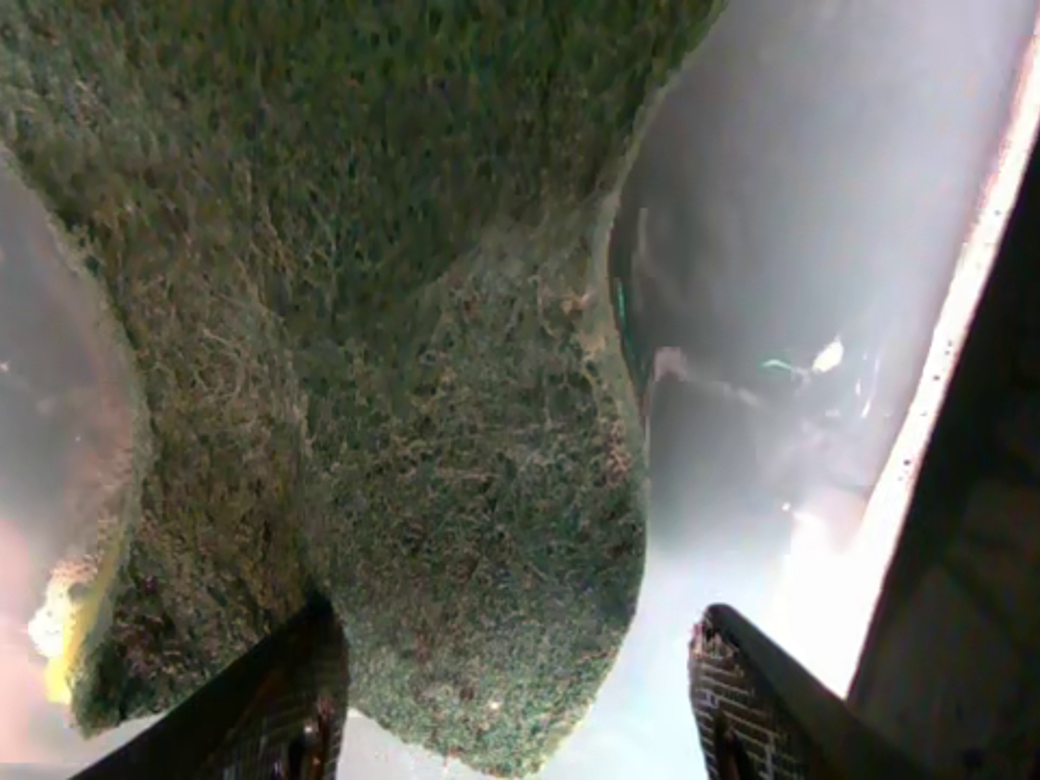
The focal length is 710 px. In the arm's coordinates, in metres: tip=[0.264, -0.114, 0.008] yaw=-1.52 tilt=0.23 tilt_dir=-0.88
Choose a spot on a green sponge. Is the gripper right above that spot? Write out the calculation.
Green sponge: pixel (408, 391)
Going straight down, the gripper lands at: (511, 639)
Error right in the image ≈ -0.012 m
Error up in the image ≈ 0.037 m
Image right, in the arm's axes = (cos(yaw), sin(yaw)) = (cos(-1.52), sin(-1.52)) = (0.051, -0.999)
Image up, in the arm's axes = (-sin(yaw), cos(yaw)) = (0.999, 0.051)
Move = error right × image right + error up × image up = -0.012 × (0.051, -0.999) + 0.037 × (0.999, 0.051) = (0.036, 0.014) m
Target = tip + move = (0.264, -0.114) + (0.036, 0.014) = (0.300, -0.100) m
Length of the move = √(0.036² + 0.014²) = 0.039 m
Lined up (within 0.02 m)? 0.039 ≥ 0.02, so no
